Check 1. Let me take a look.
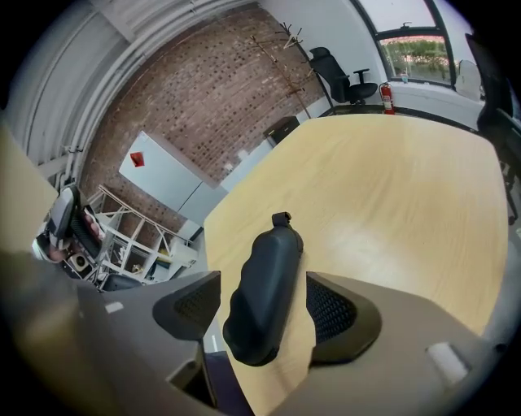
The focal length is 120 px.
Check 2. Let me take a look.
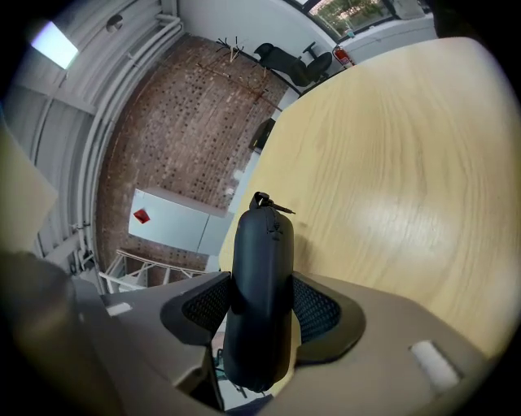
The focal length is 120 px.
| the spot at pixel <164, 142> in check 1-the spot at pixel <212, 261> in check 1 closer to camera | spot at pixel <212, 261> in check 1 |
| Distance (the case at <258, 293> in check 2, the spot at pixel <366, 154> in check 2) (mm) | 172 |
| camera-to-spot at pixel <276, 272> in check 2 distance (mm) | 82 |
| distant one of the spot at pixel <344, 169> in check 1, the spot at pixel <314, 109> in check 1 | spot at pixel <314, 109> in check 1 |
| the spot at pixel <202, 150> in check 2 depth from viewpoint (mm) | 1559 |
